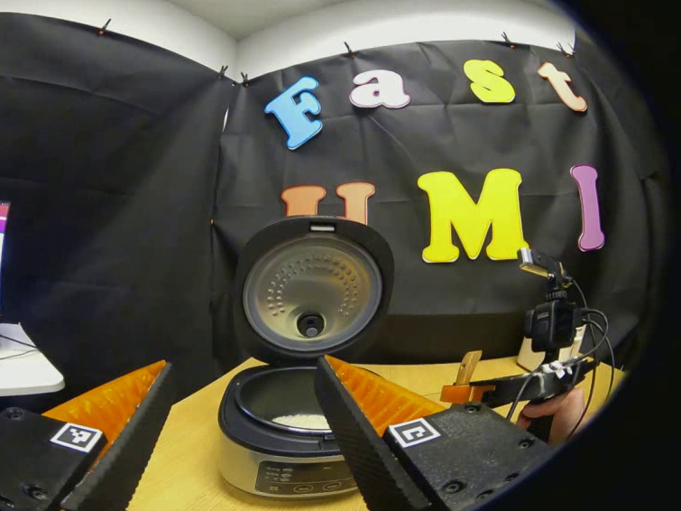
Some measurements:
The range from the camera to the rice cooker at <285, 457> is 194 mm.
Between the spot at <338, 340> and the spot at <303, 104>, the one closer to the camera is the spot at <338, 340>.
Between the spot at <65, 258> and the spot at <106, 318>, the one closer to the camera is the spot at <65, 258>.
